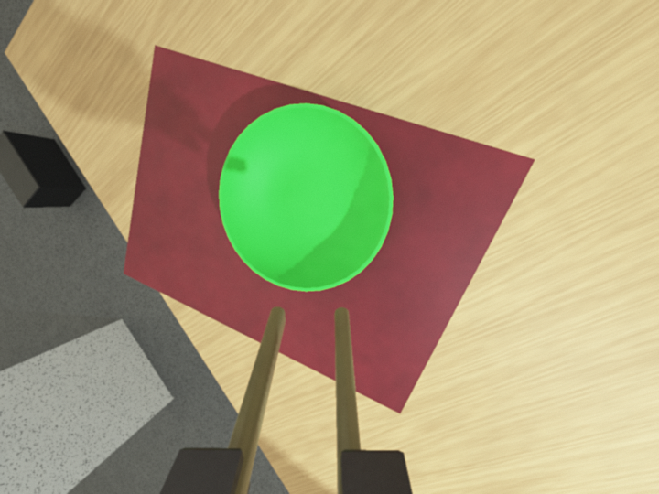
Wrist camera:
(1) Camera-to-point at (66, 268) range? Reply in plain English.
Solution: The depth is 1.631 m.
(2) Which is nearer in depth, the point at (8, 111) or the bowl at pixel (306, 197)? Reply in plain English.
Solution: The bowl at pixel (306, 197) sits closer.
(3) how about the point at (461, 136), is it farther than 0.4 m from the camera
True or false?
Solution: False
